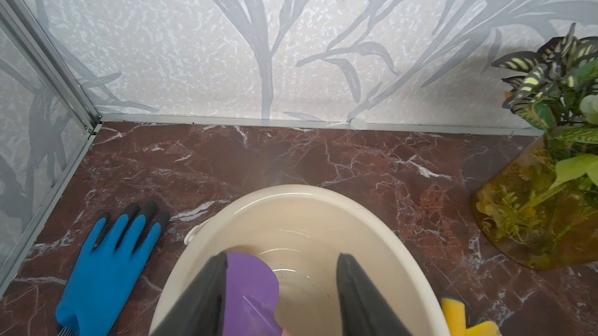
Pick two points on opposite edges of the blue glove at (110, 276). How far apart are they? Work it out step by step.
Actual span: about 8.5 cm
Edge pixels: (77, 260), (133, 288)
Apparent span = sqrt((133 - 77)^2 + (288 - 260)^2) = 63 px
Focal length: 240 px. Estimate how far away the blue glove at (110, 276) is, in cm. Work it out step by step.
Depth = focal length * actual span / apparent span = 240 * 8.5 / 63 = 32.4 cm
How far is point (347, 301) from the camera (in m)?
0.080
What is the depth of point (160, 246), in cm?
36.3
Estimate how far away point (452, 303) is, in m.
0.313
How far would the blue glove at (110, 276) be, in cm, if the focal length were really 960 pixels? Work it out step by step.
Depth = focal length * actual span / apparent span = 960 * 8.5 / 63 = 129.5 cm
